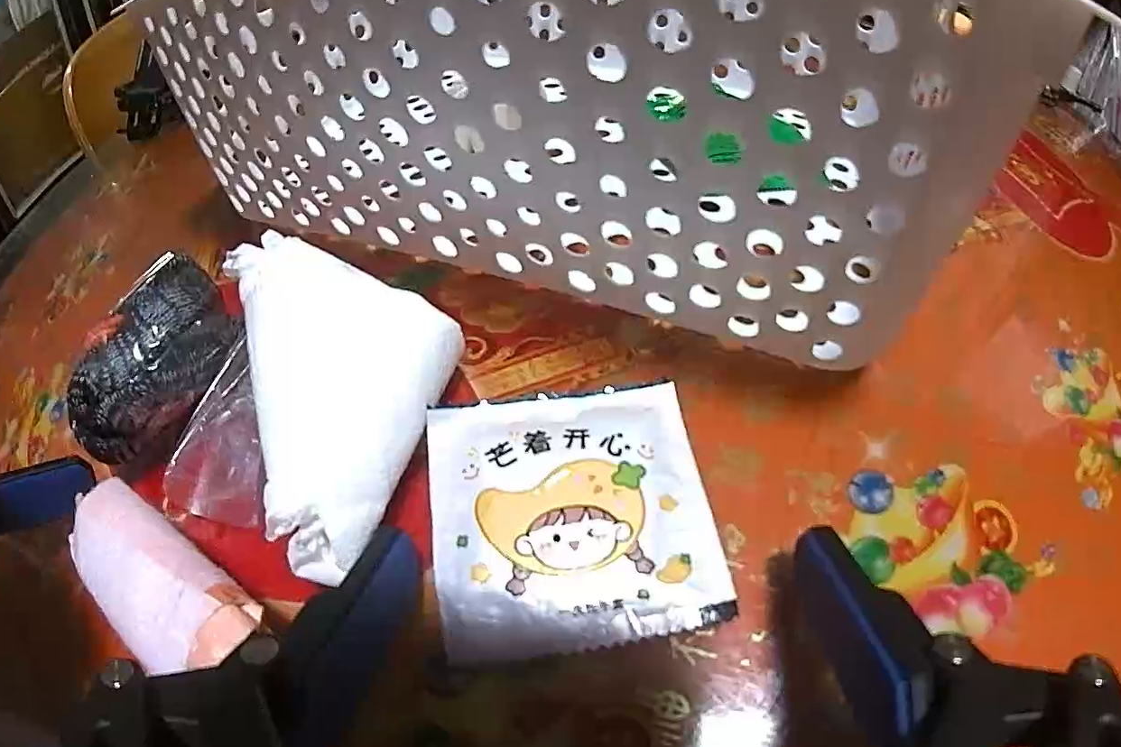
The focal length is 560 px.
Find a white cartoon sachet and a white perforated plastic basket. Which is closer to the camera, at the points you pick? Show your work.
White cartoon sachet: at (573, 530), depth ≈ 12.2 cm
White perforated plastic basket: at (728, 111), depth ≈ 9.3 cm
Comparison: 9.3 < 12.2
Closer to the camera: white perforated plastic basket
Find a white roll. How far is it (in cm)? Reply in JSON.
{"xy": [352, 355], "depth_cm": 12.7}
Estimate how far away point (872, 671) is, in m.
0.07
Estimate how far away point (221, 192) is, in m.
0.24
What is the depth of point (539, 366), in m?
0.16
